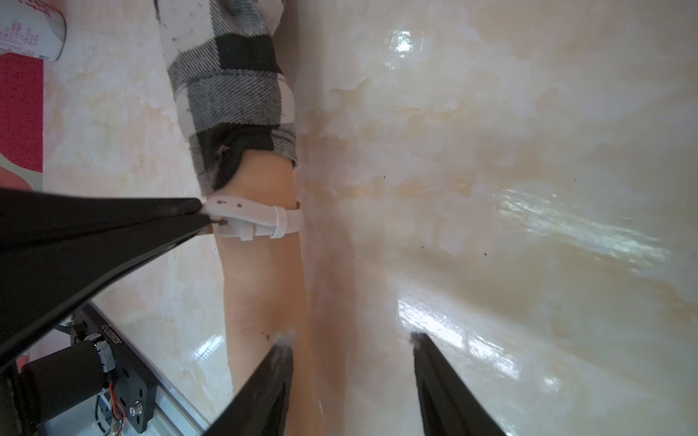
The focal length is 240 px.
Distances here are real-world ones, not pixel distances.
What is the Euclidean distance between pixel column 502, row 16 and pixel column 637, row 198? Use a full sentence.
The Euclidean distance from pixel column 502, row 16 to pixel column 637, row 198 measures 0.095 m.

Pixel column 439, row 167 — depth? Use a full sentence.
The distance from the camera to pixel column 439, row 167 comes out to 0.132 m.

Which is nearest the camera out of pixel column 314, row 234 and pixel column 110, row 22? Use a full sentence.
For pixel column 314, row 234 versus pixel column 110, row 22, closer to the camera is pixel column 314, row 234.

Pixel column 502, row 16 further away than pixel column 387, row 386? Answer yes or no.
No

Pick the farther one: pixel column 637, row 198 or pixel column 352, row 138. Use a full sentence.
Checking pixel column 637, row 198 against pixel column 352, row 138, the farther from the camera turns out to be pixel column 352, row 138.

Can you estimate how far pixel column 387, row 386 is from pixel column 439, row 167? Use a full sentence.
Pixel column 439, row 167 and pixel column 387, row 386 sit about 0.128 m from each other.

